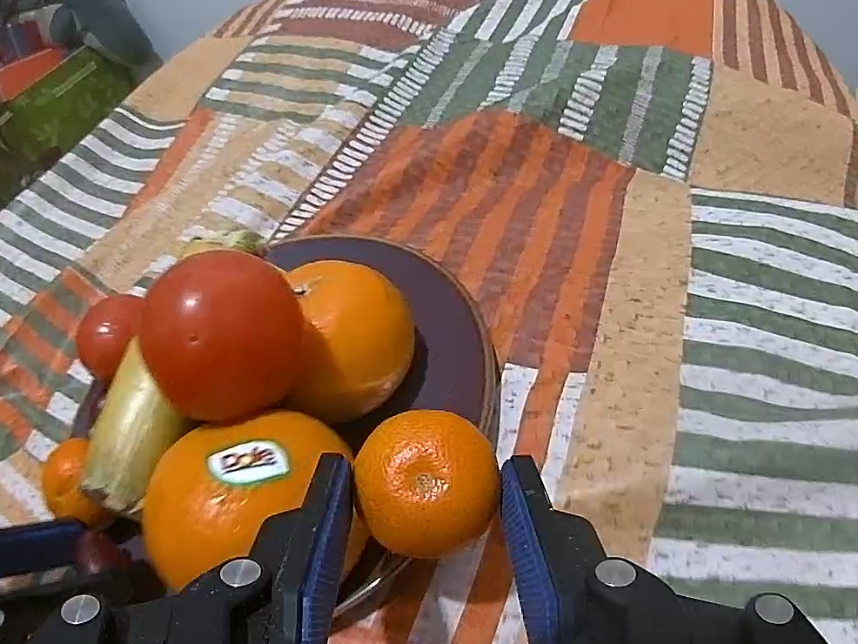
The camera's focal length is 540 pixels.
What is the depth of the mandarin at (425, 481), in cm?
12.0
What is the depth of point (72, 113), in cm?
117.2
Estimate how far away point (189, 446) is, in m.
0.14
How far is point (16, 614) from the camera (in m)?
0.10
